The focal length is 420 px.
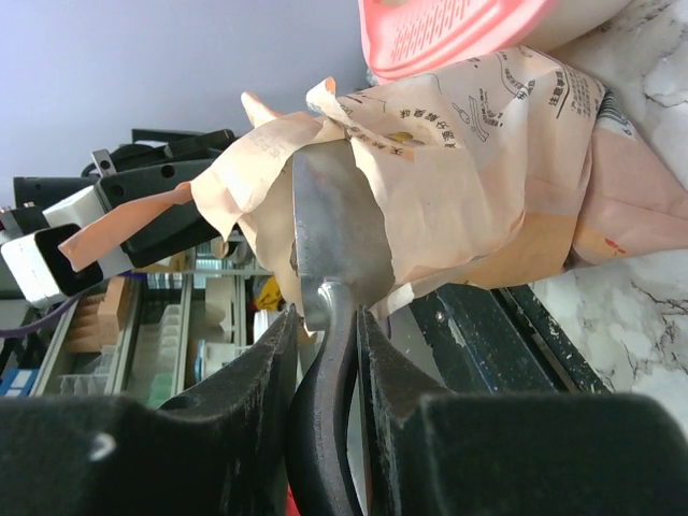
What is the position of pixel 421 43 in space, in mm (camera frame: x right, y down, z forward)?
(54, -155, 299)

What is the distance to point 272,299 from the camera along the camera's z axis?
2.677m

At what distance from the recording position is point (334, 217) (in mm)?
152

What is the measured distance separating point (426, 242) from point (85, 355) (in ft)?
8.715

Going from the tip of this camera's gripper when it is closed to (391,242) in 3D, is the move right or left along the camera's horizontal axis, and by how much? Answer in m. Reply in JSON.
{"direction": "right", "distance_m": 0.022}

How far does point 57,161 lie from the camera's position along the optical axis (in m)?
0.724

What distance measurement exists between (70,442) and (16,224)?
0.265 metres

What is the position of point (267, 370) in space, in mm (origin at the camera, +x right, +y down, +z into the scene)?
(-17, 23, 90)

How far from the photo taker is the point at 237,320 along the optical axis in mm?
2623

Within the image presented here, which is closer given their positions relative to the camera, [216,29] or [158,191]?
[158,191]

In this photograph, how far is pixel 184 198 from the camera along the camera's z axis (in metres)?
0.256

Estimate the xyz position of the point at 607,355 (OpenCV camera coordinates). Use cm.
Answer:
(16.1, 5.8, 25.7)

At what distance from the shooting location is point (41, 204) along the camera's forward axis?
301 mm

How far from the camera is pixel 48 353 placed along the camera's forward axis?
81.86 inches

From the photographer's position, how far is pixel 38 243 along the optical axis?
0.231m

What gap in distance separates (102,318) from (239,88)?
2.008 metres

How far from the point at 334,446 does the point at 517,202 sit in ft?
0.436

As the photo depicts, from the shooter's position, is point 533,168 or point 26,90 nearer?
point 533,168

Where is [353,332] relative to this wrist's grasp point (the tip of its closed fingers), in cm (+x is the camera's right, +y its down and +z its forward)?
(0.8, 0.3, -1.8)

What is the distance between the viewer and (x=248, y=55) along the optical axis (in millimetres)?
672

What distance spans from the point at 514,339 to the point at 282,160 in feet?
0.869

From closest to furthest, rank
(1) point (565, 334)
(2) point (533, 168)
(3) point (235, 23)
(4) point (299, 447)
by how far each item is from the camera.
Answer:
1. (4) point (299, 447)
2. (2) point (533, 168)
3. (1) point (565, 334)
4. (3) point (235, 23)

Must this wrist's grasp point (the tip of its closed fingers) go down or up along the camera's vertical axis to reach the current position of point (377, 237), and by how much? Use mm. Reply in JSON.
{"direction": "up", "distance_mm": 28}

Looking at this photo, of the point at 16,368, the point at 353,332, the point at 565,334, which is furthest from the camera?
the point at 16,368

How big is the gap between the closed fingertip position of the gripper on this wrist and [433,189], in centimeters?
6.0

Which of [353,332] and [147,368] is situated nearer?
[353,332]

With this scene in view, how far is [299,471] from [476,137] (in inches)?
6.02
